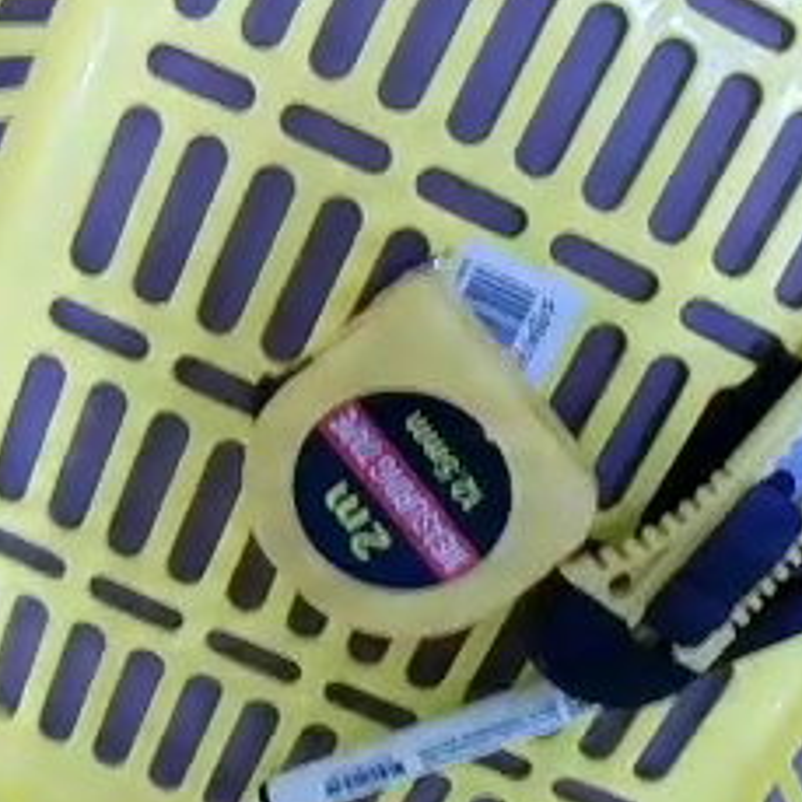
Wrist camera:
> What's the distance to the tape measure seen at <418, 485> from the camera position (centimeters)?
Approx. 22.6 cm.
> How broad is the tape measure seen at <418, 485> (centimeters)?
Approx. 5.8 cm.
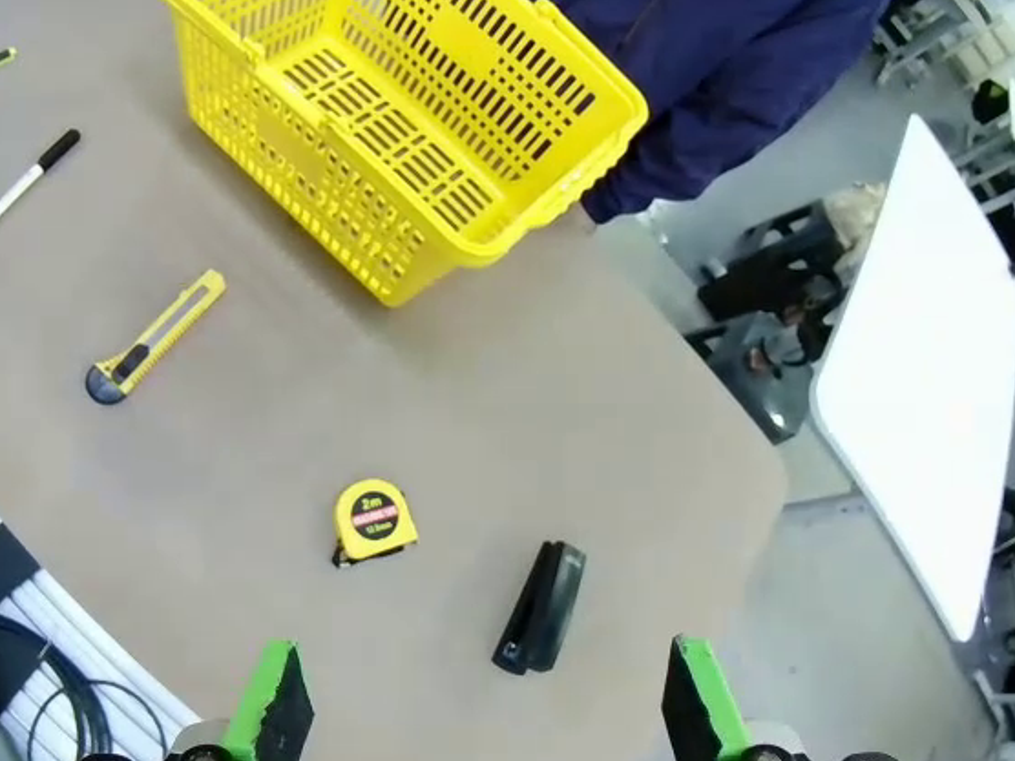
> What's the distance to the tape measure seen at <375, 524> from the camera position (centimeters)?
Approx. 51.4 cm.
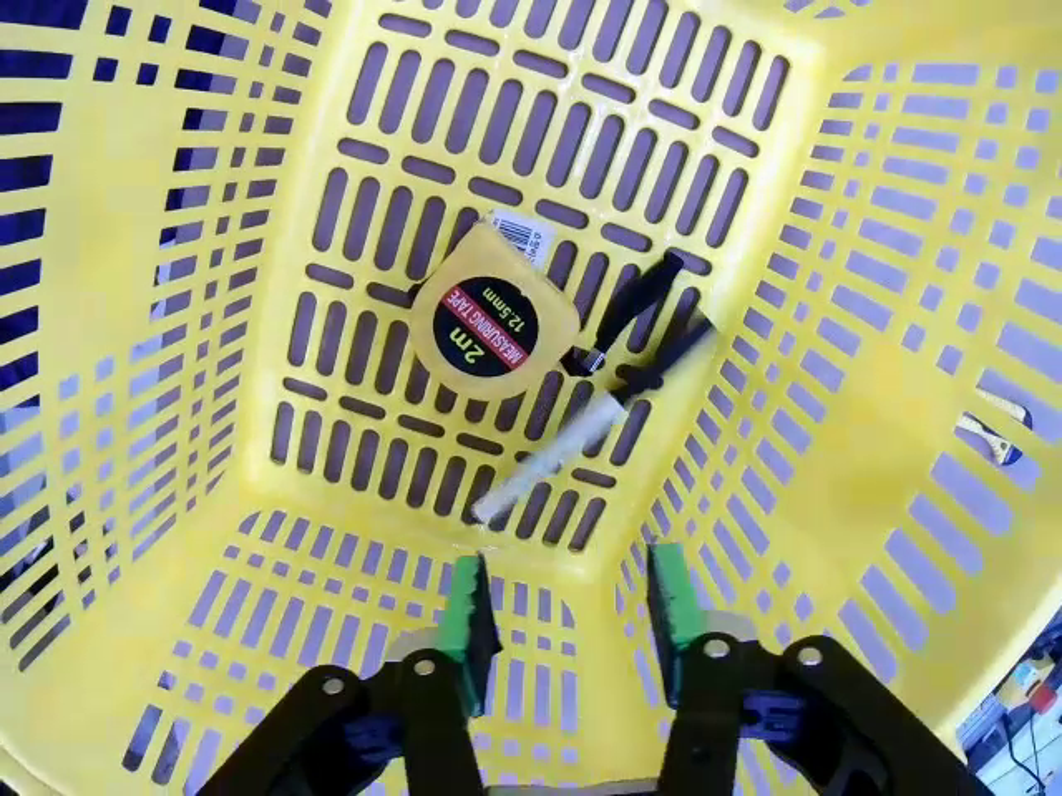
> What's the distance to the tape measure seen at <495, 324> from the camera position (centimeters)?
Approx. 22.3 cm.
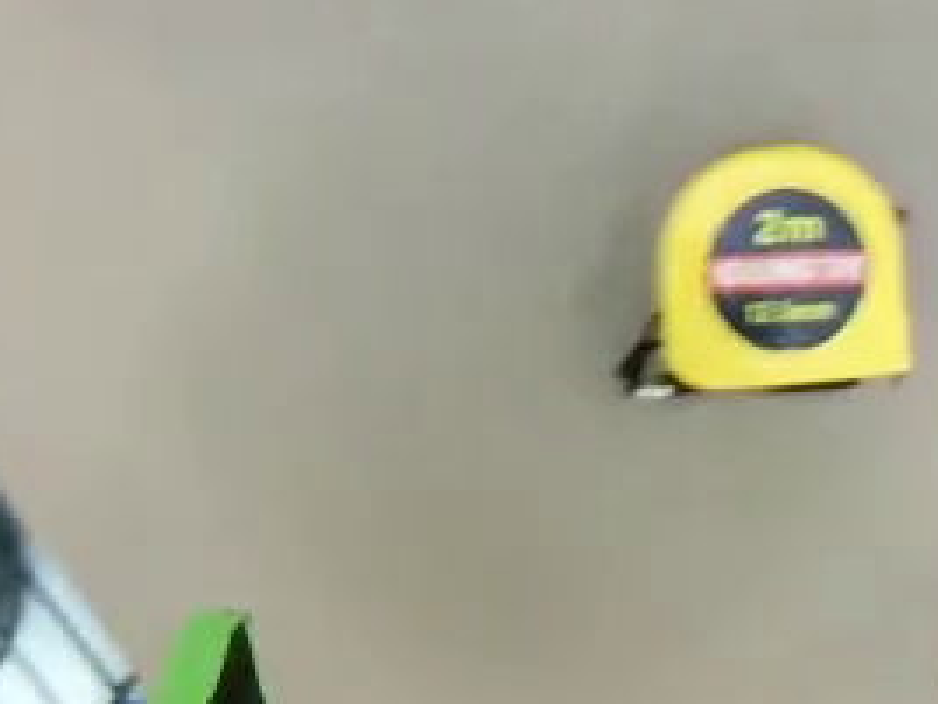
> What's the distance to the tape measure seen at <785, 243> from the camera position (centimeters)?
Approx. 29.7 cm.
